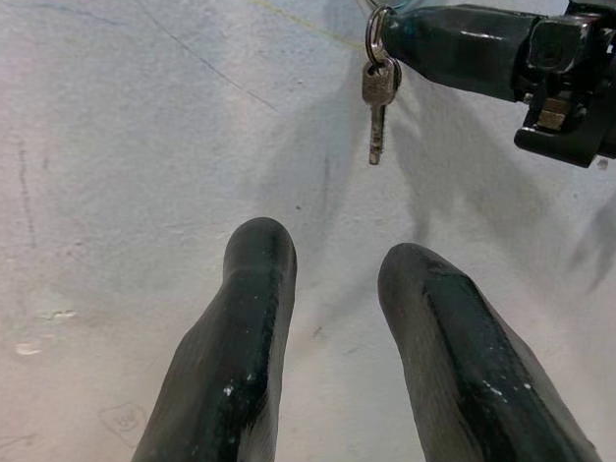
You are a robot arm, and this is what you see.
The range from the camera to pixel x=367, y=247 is 241 mm.
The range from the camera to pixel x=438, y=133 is 217 mm.
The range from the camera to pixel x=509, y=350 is 61 mm.
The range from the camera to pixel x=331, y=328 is 260 mm.
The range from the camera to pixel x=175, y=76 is 188 mm.
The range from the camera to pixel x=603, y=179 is 247 mm.
